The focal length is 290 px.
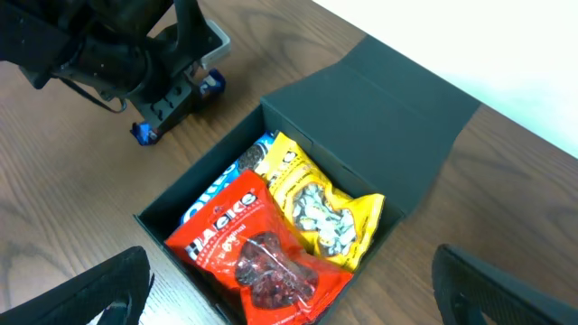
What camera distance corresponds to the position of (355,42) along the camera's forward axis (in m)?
0.469

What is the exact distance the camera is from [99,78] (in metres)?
0.249

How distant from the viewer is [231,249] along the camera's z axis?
271mm

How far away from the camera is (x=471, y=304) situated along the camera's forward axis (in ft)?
0.241

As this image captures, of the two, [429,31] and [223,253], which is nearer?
[223,253]

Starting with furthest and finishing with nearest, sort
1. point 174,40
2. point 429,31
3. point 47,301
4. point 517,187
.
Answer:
1. point 429,31
2. point 517,187
3. point 174,40
4. point 47,301

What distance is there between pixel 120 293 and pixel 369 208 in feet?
0.795

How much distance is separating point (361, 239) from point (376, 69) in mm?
276

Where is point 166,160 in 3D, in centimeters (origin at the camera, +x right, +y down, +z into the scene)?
(-16.2, -0.1, 39.5)

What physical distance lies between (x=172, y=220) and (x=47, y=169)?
20.8 cm

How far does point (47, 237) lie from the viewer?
0.358m

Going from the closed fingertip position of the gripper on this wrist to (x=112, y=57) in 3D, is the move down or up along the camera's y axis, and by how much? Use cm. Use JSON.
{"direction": "up", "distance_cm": 12.3}

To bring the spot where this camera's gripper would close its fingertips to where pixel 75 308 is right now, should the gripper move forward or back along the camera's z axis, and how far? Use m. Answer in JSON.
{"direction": "back", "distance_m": 0.028}

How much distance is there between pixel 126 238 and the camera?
35.6cm

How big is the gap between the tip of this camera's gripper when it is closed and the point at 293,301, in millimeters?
185

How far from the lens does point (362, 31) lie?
0.478m

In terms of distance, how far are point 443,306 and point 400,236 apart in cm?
28.2

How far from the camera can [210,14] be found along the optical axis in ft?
1.641

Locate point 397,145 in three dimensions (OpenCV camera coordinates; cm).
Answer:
(13.1, -1.8, 34.3)

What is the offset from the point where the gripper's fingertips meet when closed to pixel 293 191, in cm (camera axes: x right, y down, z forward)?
(0.7, -0.3, 20.9)

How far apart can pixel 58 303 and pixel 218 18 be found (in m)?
0.516

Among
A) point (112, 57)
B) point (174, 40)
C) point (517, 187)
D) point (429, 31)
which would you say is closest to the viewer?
point (112, 57)

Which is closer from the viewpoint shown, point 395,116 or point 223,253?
point 223,253

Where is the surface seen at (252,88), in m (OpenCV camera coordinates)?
(-0.050, -0.108, 0.437)

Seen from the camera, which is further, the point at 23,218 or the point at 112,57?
the point at 23,218

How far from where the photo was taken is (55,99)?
0.439m

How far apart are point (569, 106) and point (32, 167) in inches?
27.69
